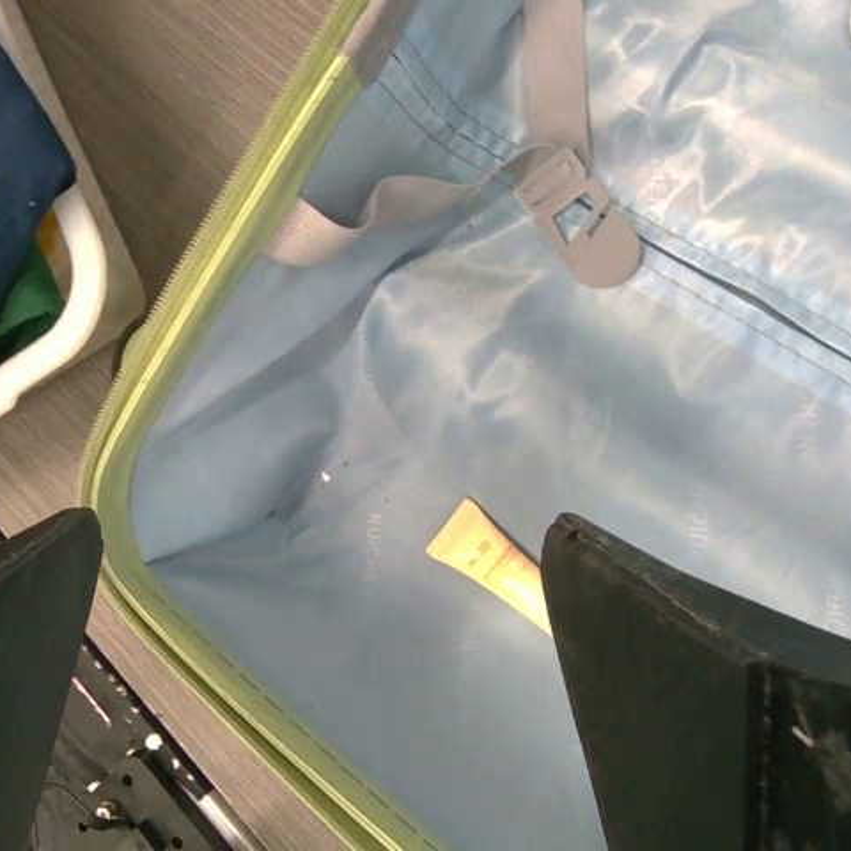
To open up space between the gripper and the luggage seen at x=722, y=341, which way should the gripper move sideways?
left
Would a 10 cm advance of the gripper leave its fingertips short of the spot where they're even with the luggage seen at x=722, y=341? Answer yes or no.
yes
